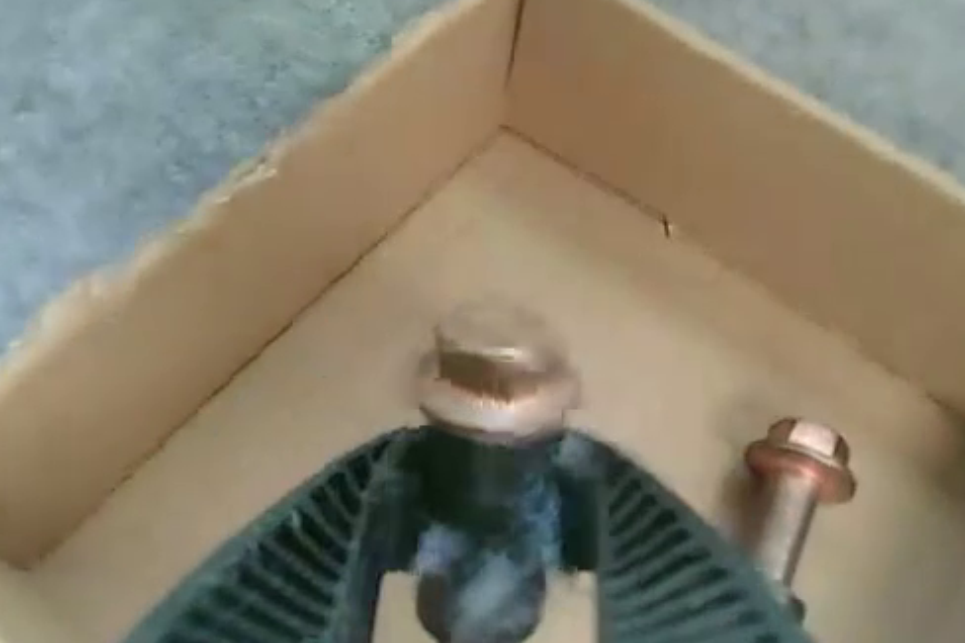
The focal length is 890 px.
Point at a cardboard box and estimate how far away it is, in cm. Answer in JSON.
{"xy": [744, 264], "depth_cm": 20.3}
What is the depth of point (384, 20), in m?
0.244
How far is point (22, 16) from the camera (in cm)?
23.2
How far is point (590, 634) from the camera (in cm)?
16.3
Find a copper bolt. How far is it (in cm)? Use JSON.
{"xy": [801, 459], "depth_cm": 16.5}
